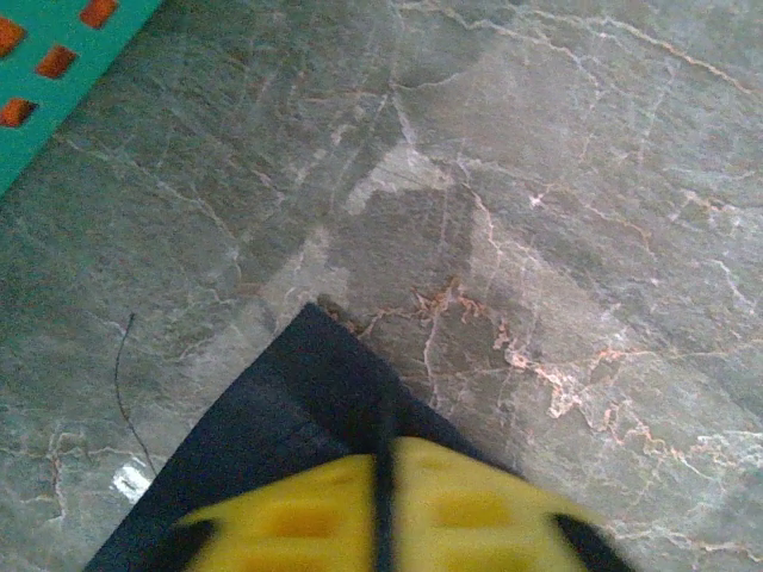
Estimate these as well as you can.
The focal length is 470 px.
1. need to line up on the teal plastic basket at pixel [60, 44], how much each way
0.054 m to the left and 0.075 m up.
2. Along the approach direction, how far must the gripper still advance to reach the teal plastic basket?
Something like 0.018 m.
